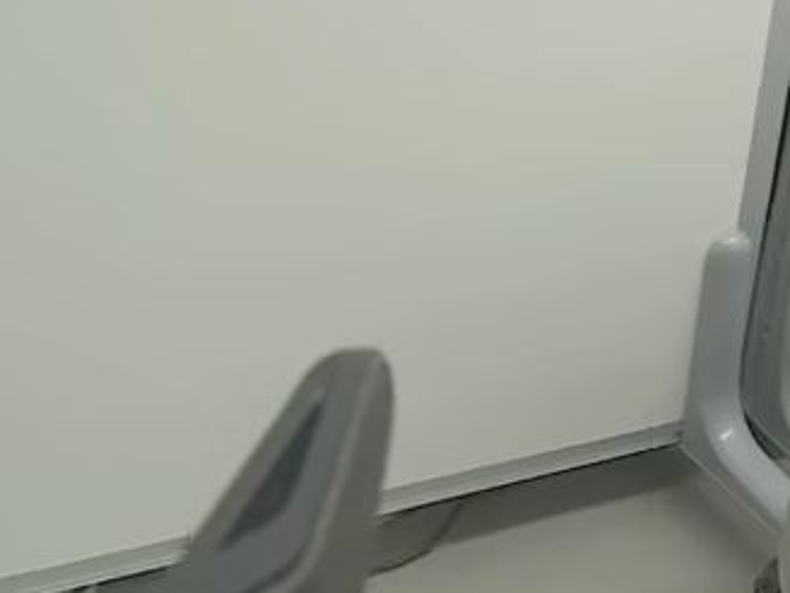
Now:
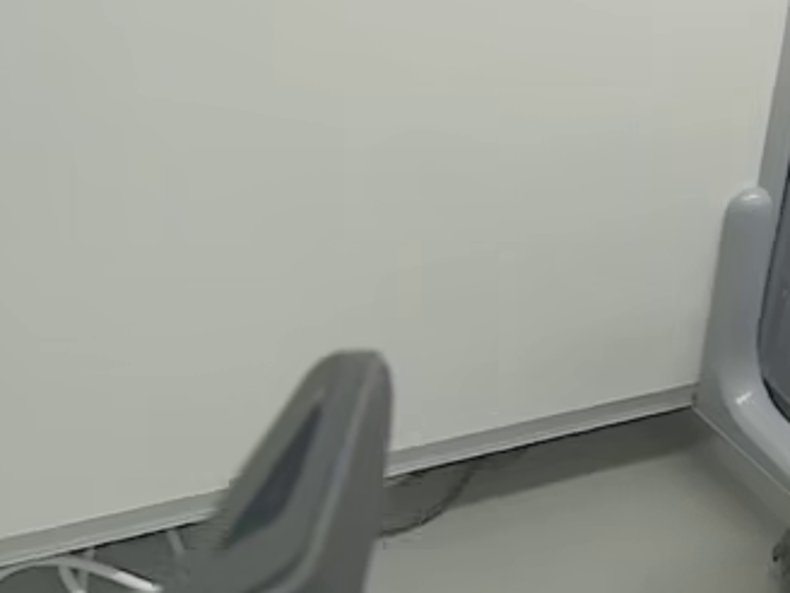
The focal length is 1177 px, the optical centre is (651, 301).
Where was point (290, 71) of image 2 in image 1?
[284, 126]
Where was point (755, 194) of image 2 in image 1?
[734, 237]
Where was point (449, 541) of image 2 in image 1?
[436, 578]
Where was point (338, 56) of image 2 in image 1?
[330, 111]
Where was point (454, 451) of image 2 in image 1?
[441, 490]
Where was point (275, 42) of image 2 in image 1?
[270, 99]
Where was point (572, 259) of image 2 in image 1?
[557, 300]
